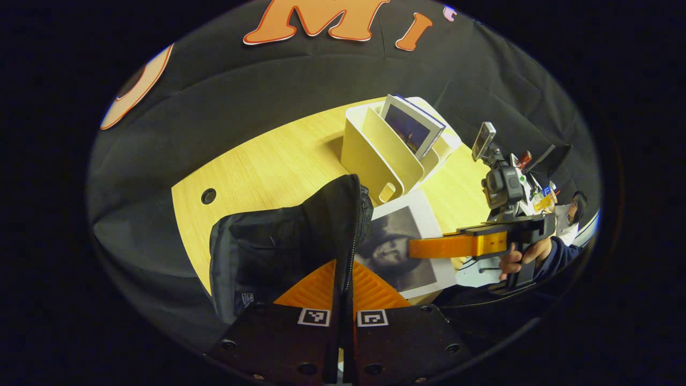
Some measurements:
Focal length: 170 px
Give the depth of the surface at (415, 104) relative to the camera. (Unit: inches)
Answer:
Looking through the camera, the surface at (415, 104) is about 18.7 in away.
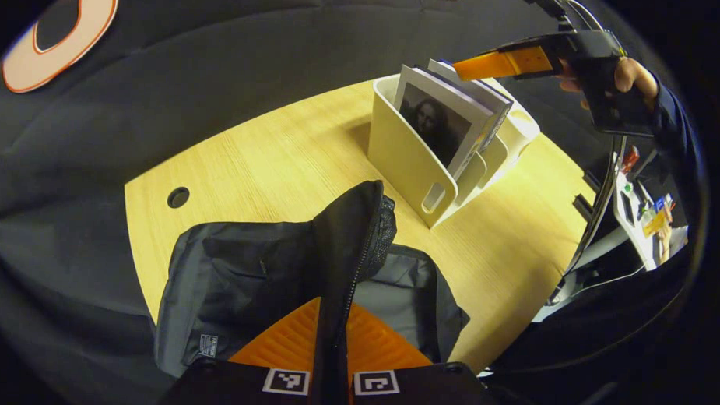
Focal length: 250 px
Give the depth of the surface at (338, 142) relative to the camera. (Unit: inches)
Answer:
Looking through the camera, the surface at (338, 142) is about 22.1 in away.
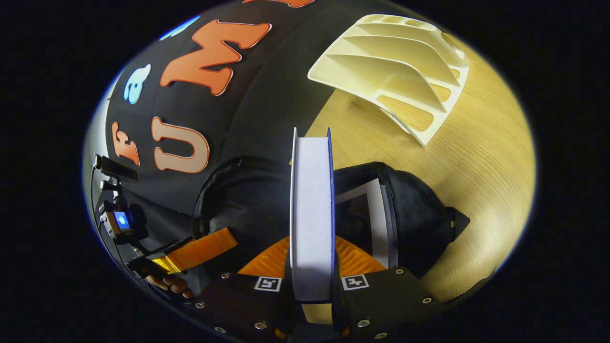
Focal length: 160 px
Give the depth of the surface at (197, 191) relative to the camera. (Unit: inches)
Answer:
Looking through the camera, the surface at (197, 191) is about 26.2 in away.
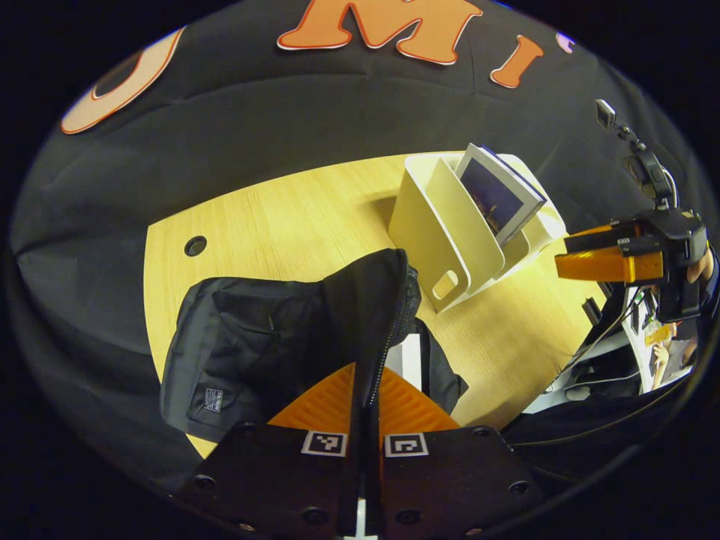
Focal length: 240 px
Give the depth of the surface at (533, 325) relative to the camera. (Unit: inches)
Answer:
Looking through the camera, the surface at (533, 325) is about 17.0 in away.
